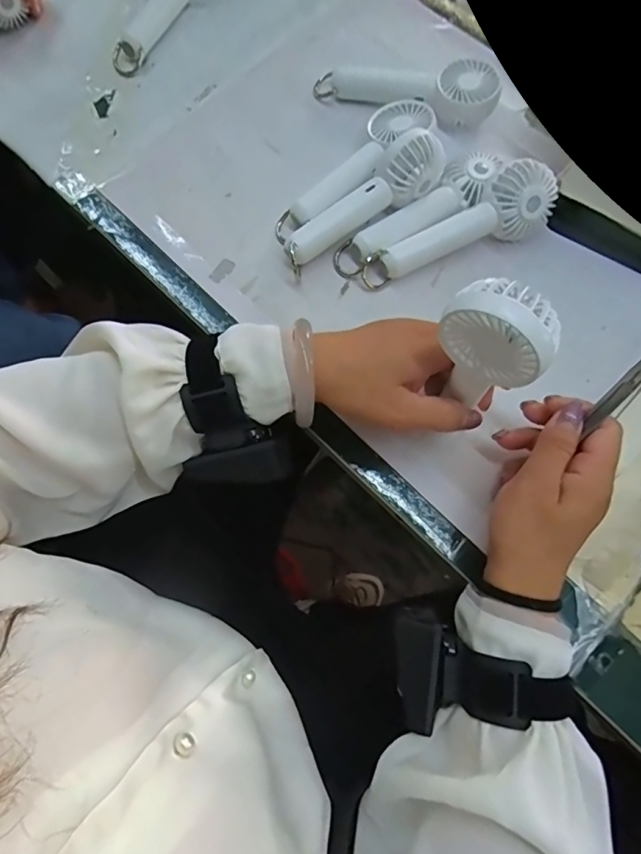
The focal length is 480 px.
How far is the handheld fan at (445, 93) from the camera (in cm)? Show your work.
Edges: (313, 93), (501, 93)
True size ≈ 17.1 cm
Size in the image = 501 - 313 = 188 px
Distance from the camera = focal length × true size / size in the image = 480 × 17.1 / 188 = 43.7 cm
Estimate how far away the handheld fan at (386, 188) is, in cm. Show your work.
Edges: (293, 270), (439, 139)
True size ≈ 15.5 cm
Size in the image = √((439 - 293)² + (270 - 139)²) = 196 px
Distance from the camera = focal length × true size / size in the image = 480 × 15.5 / 196 = 38.0 cm
